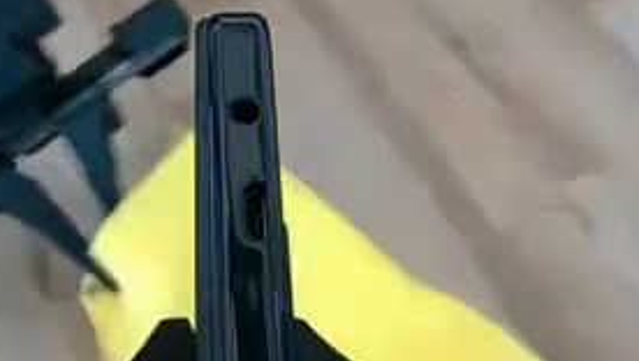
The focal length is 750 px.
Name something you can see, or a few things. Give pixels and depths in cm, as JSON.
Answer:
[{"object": "black smartphone", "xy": [234, 204], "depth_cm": 8.9}]

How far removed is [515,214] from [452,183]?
0.035 m

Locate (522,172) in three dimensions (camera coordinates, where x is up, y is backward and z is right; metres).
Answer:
(0.003, -0.425, 0.103)

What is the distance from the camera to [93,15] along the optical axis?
51.4 centimetres

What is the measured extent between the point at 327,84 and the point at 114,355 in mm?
214

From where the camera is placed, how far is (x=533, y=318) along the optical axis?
0.372 metres

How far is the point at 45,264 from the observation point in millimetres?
388

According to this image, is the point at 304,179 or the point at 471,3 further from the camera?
the point at 471,3

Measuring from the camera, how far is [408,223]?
40.6 centimetres

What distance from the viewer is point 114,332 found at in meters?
0.334

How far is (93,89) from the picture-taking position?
0.328 m

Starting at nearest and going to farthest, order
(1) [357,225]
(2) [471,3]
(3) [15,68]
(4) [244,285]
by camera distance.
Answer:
(4) [244,285]
(3) [15,68]
(1) [357,225]
(2) [471,3]

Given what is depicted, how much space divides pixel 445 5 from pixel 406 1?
0.080 feet

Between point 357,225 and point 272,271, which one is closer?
point 272,271

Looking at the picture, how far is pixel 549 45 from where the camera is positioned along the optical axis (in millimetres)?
484

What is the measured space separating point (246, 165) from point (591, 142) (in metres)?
0.377

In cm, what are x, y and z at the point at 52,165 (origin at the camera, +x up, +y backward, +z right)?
(0.9, -42.4, -15.7)

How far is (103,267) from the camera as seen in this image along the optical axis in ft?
1.102
